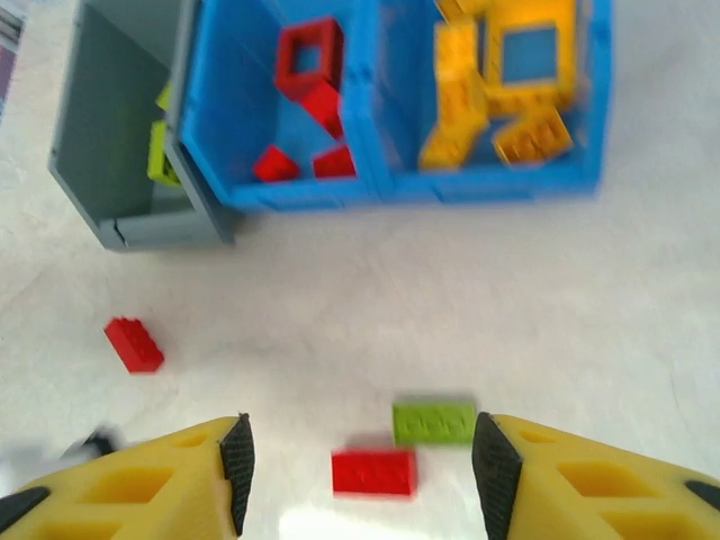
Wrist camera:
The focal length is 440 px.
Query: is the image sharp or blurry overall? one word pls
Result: Blurry
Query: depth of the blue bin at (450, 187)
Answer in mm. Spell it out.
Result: three hundred nineteen millimetres
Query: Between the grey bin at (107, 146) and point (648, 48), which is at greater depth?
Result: the grey bin at (107, 146)
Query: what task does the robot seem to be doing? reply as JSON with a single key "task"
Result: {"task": "sorting toy bricks into bins by colour"}
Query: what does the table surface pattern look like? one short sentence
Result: It's a pale, off-white surface with faint mottling.
